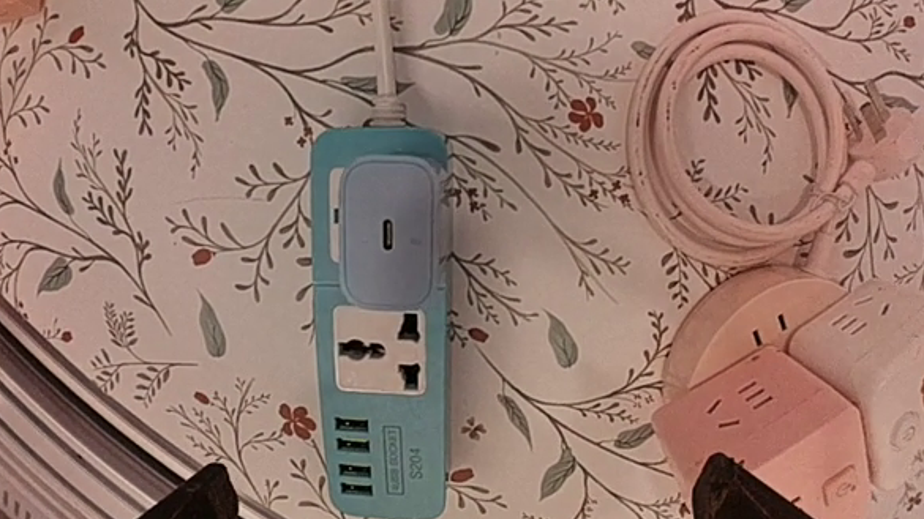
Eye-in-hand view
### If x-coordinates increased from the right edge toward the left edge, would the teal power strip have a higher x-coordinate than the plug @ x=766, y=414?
yes

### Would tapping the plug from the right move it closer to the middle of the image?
yes

